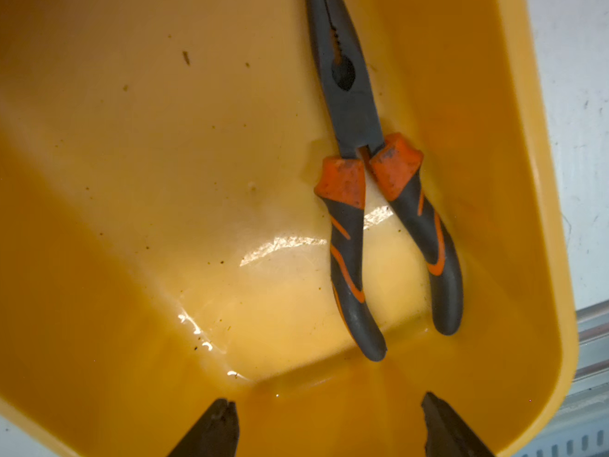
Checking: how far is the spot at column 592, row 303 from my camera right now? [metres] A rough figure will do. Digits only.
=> 0.16
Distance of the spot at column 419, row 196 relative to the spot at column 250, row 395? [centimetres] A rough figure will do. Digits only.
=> 14
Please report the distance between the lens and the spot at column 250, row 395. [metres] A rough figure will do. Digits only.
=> 0.17
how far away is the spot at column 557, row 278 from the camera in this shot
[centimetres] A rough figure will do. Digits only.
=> 8
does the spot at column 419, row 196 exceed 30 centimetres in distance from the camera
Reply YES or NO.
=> NO.
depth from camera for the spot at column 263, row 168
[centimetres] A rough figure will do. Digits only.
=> 13
